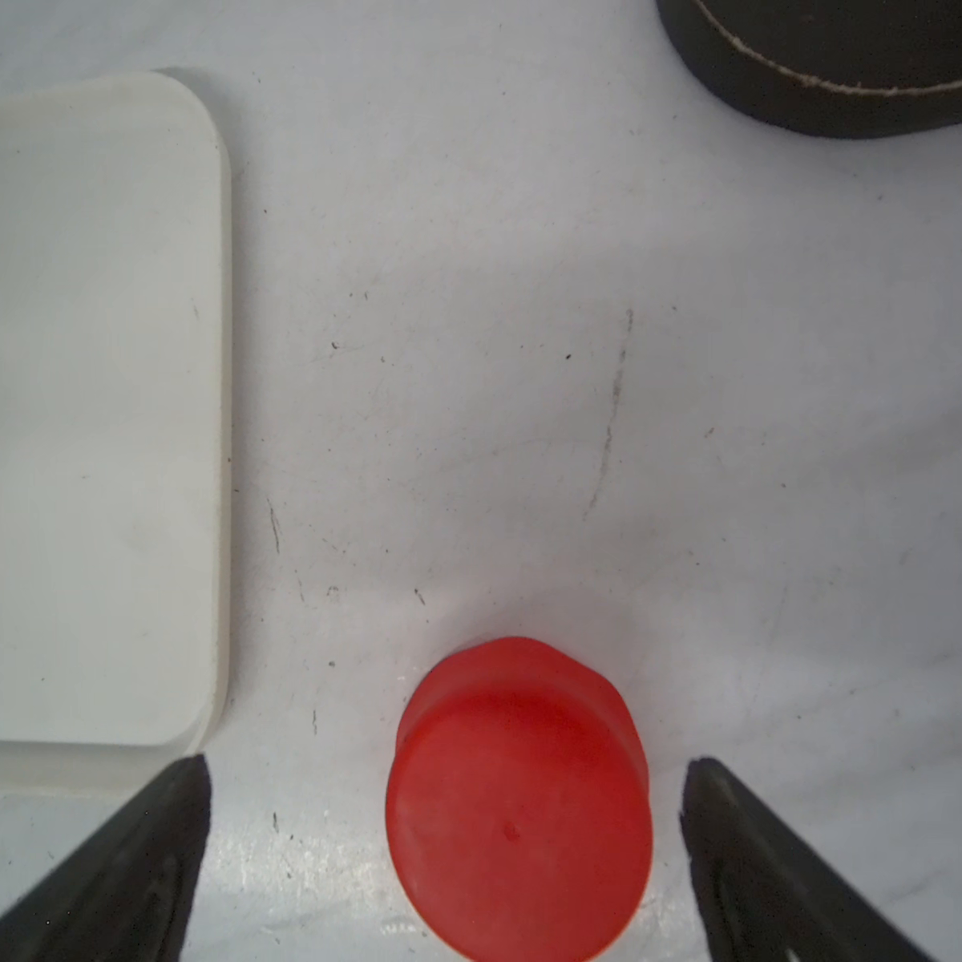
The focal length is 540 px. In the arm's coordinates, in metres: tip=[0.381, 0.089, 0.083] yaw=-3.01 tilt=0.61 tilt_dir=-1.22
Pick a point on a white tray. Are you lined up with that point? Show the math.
White tray: pixel (30, 250)
Where the gripper would land if lowered straight down: (470, 726)
Offset right in the image: about -0.162 m
Offset up in the image: about 0.140 m
Image right, in the arm's axes = (cos(yaw), sin(yaw)) = (cos(-3.01), sin(-3.01)) = (-0.991, -0.131)
Image up, in the arm's axes = (-sin(yaw), cos(yaw)) = (0.131, -0.991)
Move = offset right * image right + offset up * image up = -0.162 * (-0.991, -0.131) + 0.140 * (0.131, -0.991) = (0.179, -0.118) m
Goal = tip + move = (0.381, 0.089) + (0.179, -0.118) = (0.560, -0.029) m
Distance to move = sqrt(0.179^2 + (-0.118)^2) = 0.214 m
Lined up (within 0.02 m)? 0.214 >= 0.02, so no
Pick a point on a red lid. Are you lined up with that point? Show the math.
Red lid: pixel (515, 799)
Where the gripper would land if lowered straight down: (470, 726)
Offset right in the image: about 0.011 m
Offset up in the image: about -0.015 m
Image right, in the arm's axes = (cos(yaw), sin(yaw)) = (cos(-3.01), sin(-3.01)) = (-0.991, -0.131)
Image up, in the arm's axes = (-sin(yaw), cos(yaw)) = (0.131, -0.991)
Move = offset right * image right + offset up * image up = 0.011 * (-0.991, -0.131) + (-0.015) * (0.131, -0.991) = (-0.013, 0.013) m
Goal = tip + move = (0.381, 0.089) + (-0.013, 0.013) = (0.368, 0.102) m
Distance to move = sqrt((-0.013)^2 + 0.013^2) = 0.018 m
Lined up (within 0.02 m)? 0.018 < 0.02, so yes
